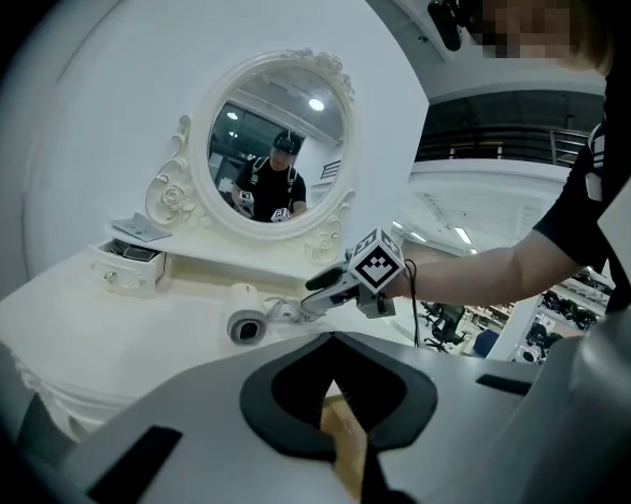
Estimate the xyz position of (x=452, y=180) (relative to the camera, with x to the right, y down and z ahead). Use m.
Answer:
(2.150, -1.163, 1.962)

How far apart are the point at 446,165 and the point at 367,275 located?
307.3 cm

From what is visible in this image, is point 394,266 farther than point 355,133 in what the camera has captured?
No

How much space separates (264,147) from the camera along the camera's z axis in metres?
0.46

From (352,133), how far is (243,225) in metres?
0.52

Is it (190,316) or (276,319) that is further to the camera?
(276,319)

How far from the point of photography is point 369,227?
0.71m

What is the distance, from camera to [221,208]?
43.9cm

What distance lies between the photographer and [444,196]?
2.71m

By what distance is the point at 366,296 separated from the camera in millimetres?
258

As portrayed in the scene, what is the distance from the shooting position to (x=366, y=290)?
0.25 metres

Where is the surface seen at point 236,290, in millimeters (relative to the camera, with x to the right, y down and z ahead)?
(-162, 77, 313)

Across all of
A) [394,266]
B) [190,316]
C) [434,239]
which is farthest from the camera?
[434,239]

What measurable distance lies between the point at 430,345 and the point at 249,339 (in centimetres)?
333.1

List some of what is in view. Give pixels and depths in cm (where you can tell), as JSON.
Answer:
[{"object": "hair dryer", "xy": [246, 324], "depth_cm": 24.8}, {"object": "white dressing table", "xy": [79, 318]}, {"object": "oval mirror", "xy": [305, 123]}]

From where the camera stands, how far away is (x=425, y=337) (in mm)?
2553

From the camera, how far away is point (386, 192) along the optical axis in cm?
70.0

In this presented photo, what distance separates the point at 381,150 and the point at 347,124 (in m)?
0.20
